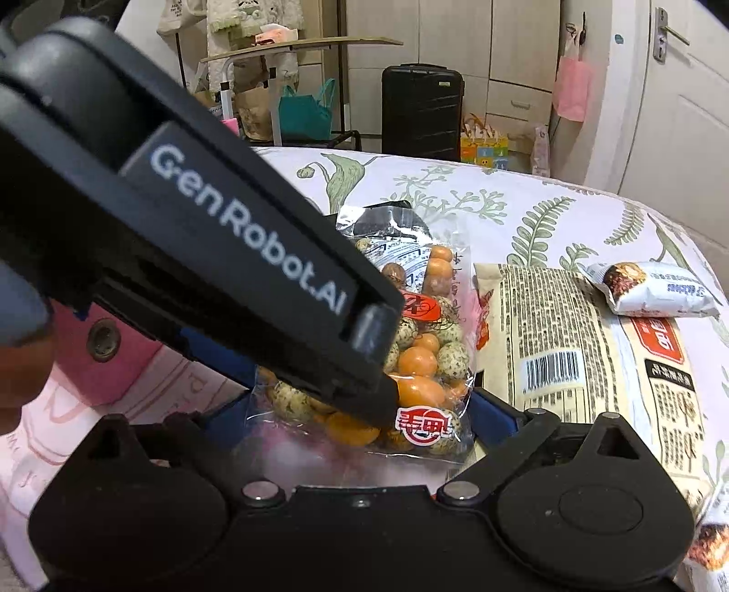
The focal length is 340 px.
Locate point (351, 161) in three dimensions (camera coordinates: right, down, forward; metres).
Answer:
(-0.011, -0.209, 0.429)

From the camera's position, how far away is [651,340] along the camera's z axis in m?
0.133

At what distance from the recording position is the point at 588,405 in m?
0.114

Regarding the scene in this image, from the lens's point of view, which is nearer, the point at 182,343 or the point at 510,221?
the point at 182,343

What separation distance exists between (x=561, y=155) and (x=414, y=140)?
2.263 feet

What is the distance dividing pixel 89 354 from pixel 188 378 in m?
0.061

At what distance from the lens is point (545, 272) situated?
17.9 cm

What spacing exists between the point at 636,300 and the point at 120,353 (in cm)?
28.6

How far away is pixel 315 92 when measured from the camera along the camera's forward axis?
5.037ft

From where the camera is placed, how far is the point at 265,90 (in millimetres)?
1248

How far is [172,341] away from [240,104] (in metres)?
1.701

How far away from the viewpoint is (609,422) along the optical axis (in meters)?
0.072

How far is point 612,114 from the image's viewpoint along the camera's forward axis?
75.4 cm

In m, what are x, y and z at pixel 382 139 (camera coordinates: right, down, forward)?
(0.103, -0.836, 1.462)

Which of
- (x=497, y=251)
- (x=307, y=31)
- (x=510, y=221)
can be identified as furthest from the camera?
(x=307, y=31)

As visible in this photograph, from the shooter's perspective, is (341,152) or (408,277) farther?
(341,152)

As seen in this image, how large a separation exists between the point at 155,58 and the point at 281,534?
2134 millimetres

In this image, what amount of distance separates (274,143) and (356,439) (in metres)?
1.428

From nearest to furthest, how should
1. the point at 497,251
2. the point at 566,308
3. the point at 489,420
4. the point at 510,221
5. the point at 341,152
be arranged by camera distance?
1. the point at 489,420
2. the point at 566,308
3. the point at 497,251
4. the point at 510,221
5. the point at 341,152

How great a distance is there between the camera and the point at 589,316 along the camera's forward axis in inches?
5.86

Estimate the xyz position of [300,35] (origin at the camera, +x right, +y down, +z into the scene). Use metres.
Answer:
(-0.309, -1.441, 1.291)

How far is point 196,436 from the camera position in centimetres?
7.3

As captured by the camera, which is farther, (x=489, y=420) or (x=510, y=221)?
(x=510, y=221)
